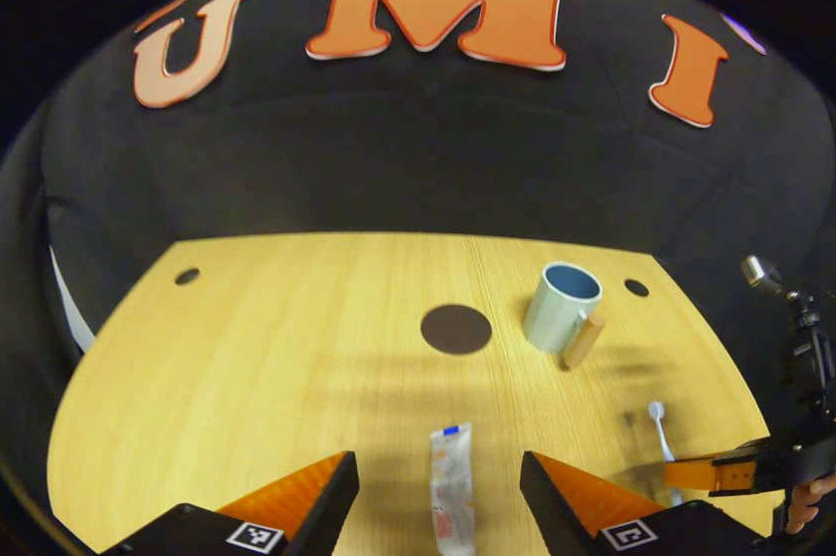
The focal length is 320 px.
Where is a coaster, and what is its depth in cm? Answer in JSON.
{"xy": [456, 329], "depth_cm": 38.3}
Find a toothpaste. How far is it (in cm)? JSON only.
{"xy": [453, 493], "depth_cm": 22.5}
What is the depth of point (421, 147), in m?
0.416
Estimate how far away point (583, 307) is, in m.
0.300
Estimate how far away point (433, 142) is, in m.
0.409
